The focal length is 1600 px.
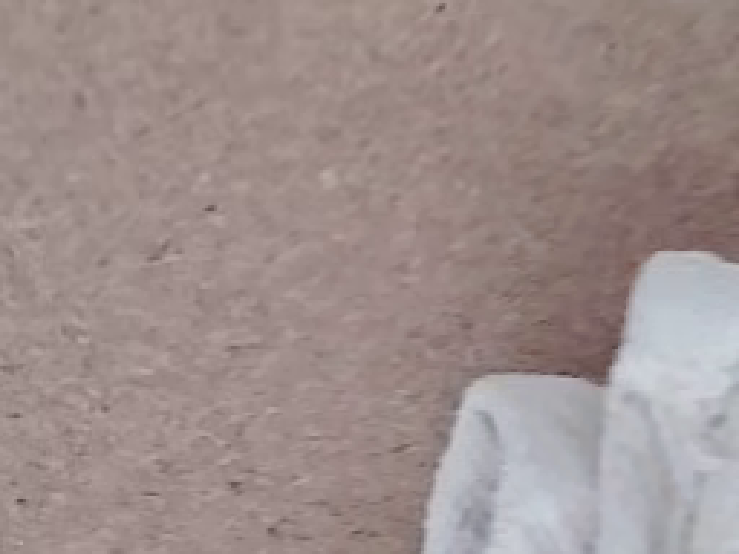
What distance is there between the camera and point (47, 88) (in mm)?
170

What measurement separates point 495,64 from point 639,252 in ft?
0.092

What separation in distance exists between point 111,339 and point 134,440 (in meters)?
0.012

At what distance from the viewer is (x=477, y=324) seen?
0.182 meters

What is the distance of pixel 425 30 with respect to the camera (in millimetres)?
175

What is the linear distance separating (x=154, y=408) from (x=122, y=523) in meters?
0.014

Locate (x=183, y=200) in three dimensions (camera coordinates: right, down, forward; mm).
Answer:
(-20, -8, 174)

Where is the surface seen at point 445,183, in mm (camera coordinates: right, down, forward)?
(9, -11, 179)

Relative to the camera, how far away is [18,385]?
6.88 inches

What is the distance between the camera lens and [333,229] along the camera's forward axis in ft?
0.583

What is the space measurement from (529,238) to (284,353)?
3.1 cm

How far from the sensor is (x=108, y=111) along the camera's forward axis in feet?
0.561

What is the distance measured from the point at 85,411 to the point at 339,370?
0.095ft

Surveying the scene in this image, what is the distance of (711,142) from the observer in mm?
183

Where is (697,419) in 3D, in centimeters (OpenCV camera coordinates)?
(3.8, 1.6, 18.2)

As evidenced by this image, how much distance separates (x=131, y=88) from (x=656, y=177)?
61 mm

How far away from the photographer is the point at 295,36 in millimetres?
173

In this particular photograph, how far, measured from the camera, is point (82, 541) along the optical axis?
0.179m
